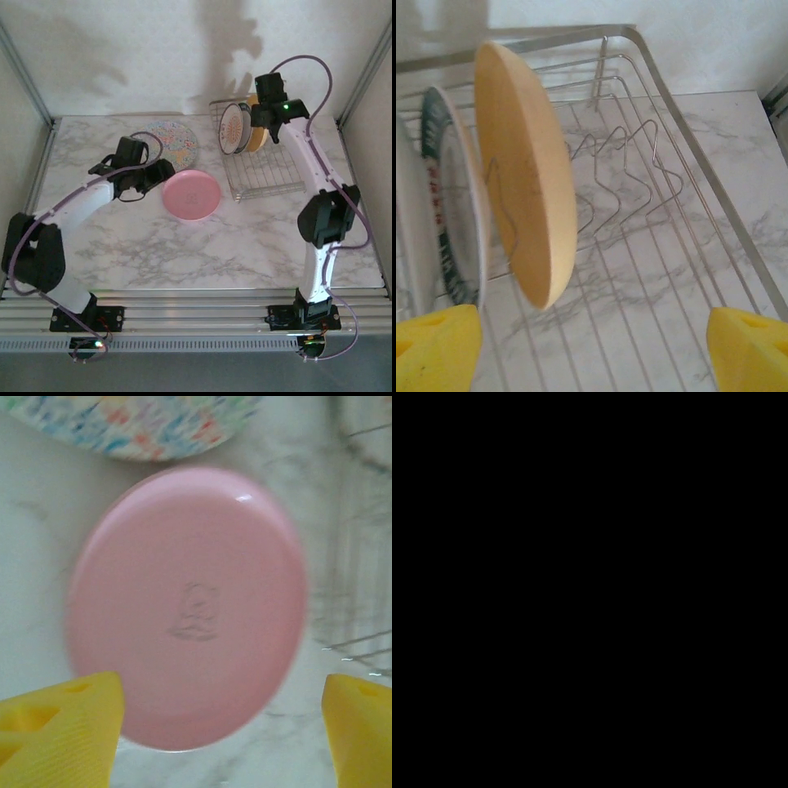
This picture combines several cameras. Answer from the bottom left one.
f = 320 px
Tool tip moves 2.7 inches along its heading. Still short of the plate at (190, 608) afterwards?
Yep.

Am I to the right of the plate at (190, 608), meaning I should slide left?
Yep.

